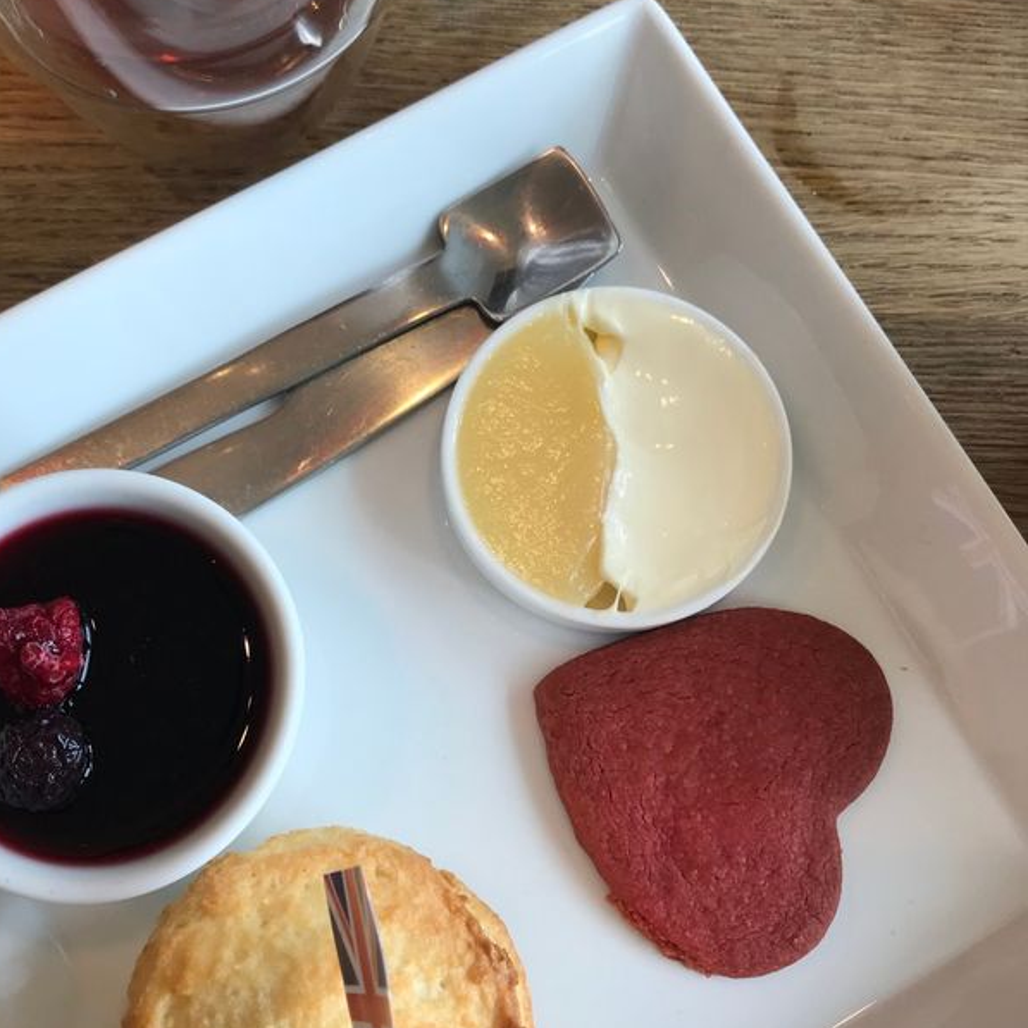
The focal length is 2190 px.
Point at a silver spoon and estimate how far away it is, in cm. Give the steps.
Location: (467, 267)
Endpoints: (2, 479), (596, 200)
Size in pixels = sqrt((596 - 2)^2 + (479 - 200)^2) = 656 px
True size: about 11.9 cm
Distance from the camera = focal length * true size / size in pixels = 2190 * 11.9 / 656 = 39.7 cm
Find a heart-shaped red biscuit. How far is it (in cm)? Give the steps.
Location: (718, 775)
Endpoints: (715, 972), (722, 613)
Size in pixels = sqrt((722 - 715)^2 + (972 - 613)^2) = 359 px
True size: about 6.2 cm
Distance from the camera = focal length * true size / size in pixels = 2190 * 6.2 / 359 = 37.8 cm
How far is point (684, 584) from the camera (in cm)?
37.9
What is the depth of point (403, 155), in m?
0.385
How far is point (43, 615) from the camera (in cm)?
35.7
